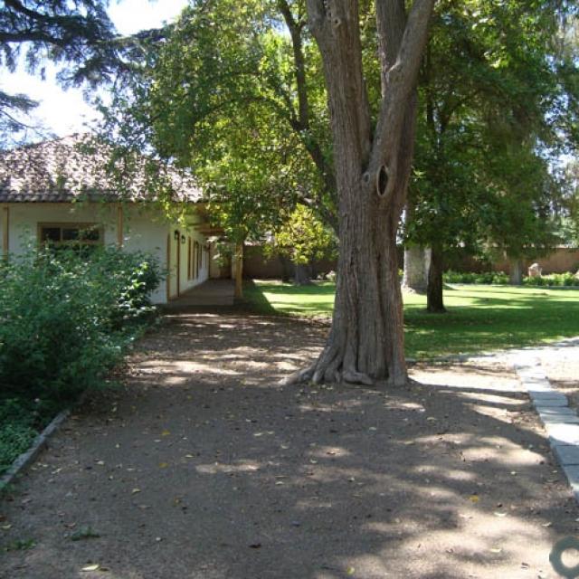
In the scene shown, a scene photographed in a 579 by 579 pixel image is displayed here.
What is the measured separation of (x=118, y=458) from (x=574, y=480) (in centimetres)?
335

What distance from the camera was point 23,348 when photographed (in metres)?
6.15

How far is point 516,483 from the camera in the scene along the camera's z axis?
186 inches

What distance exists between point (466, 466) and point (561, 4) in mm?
8969

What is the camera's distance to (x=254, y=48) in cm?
1391

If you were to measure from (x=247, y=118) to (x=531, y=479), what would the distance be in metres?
11.1

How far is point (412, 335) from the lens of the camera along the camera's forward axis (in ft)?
47.8

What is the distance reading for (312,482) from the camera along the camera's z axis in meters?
4.75

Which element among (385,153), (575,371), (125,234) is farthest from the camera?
(125,234)

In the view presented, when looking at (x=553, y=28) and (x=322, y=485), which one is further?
(x=553, y=28)

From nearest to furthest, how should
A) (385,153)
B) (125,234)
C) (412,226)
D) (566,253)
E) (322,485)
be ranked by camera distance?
(322,485), (385,153), (412,226), (125,234), (566,253)

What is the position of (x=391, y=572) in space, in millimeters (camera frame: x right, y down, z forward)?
(508, 1410, 3393)

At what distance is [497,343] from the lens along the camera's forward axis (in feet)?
42.9

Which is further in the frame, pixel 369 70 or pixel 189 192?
pixel 189 192

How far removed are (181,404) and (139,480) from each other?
2.36 m

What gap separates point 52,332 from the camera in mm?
6359

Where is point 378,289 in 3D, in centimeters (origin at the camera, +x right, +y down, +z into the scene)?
(105, -1, 804)

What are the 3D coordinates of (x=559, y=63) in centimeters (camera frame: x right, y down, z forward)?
(638, -533, 1606)

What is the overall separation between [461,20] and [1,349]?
11361 mm

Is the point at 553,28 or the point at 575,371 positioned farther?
the point at 553,28

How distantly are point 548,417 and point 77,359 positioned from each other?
4554 millimetres

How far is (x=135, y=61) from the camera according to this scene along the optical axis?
1455 centimetres

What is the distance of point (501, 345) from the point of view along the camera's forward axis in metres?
12.8
